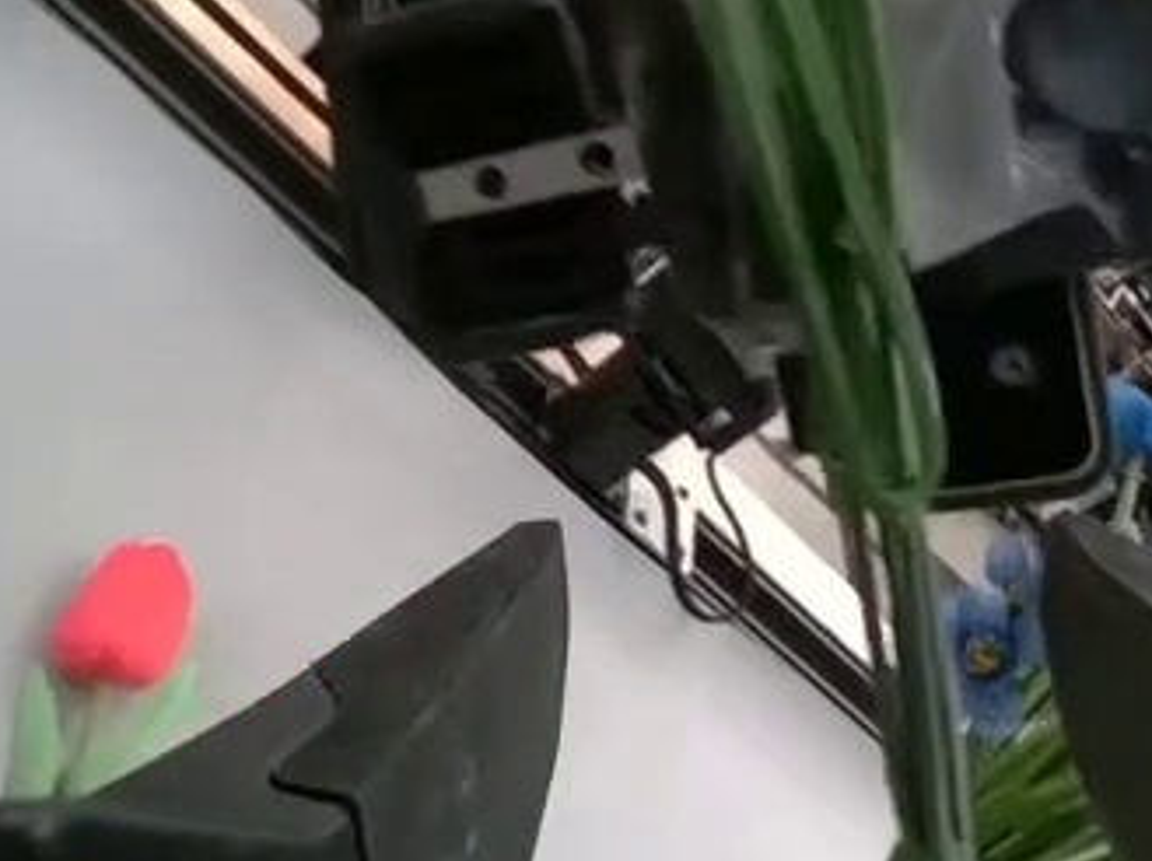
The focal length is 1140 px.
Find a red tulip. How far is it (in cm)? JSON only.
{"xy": [120, 624], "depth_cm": 32.7}
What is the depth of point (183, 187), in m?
0.496
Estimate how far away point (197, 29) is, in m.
0.569
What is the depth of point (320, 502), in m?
0.454
